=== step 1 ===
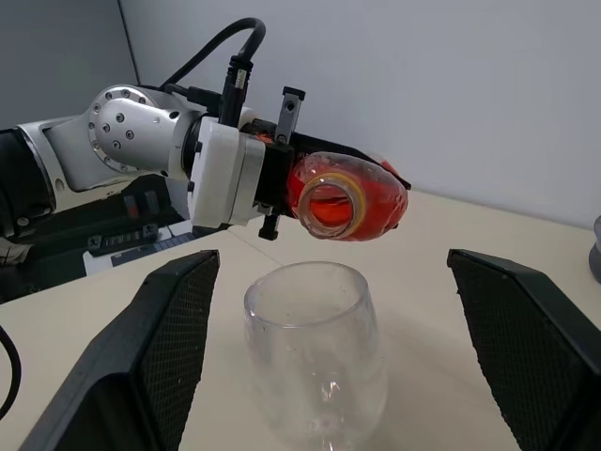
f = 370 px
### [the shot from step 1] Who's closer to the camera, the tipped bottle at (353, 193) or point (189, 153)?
the tipped bottle at (353, 193)

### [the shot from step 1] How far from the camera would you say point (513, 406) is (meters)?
0.073 meters

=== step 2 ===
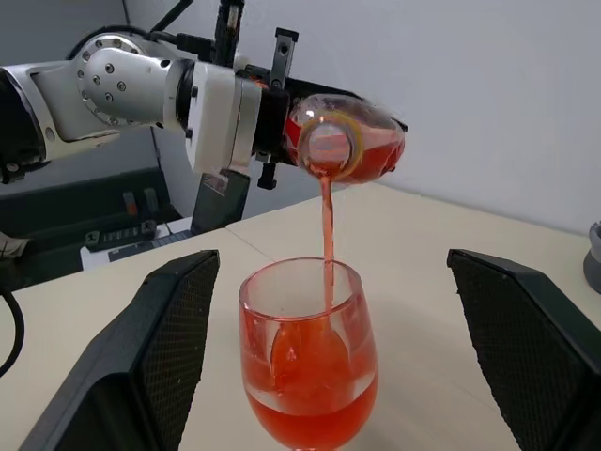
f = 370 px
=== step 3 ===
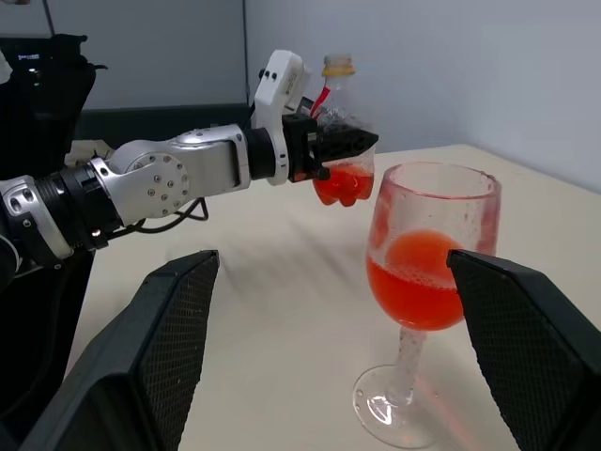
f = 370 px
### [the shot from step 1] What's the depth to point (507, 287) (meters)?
0.075 meters

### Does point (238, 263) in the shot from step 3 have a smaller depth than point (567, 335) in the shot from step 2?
no

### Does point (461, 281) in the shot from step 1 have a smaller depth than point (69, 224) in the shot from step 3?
yes

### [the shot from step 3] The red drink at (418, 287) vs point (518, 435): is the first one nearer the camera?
no

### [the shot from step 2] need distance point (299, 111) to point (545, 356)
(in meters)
0.164 meters

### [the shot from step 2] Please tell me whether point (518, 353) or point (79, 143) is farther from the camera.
point (79, 143)

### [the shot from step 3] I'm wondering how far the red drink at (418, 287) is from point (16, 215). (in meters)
0.269 meters

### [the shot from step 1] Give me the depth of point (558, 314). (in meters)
0.064 meters

